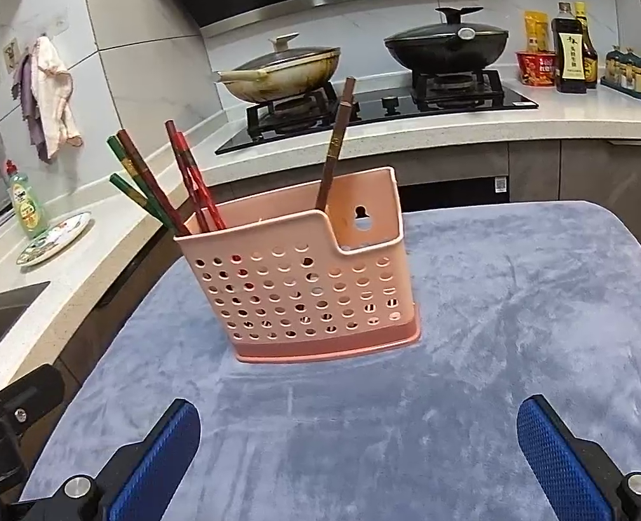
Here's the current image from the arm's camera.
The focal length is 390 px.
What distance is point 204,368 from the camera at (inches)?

That's 15.3 inches.

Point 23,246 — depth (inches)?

It's 32.7 inches away.

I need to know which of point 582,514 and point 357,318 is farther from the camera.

Point 357,318 lies farther out.

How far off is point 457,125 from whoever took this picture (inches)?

Depth: 27.5 inches.

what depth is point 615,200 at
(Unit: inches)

It's about 28.1 inches away.

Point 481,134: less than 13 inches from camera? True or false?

False

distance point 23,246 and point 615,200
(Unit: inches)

It's about 58.0 inches.

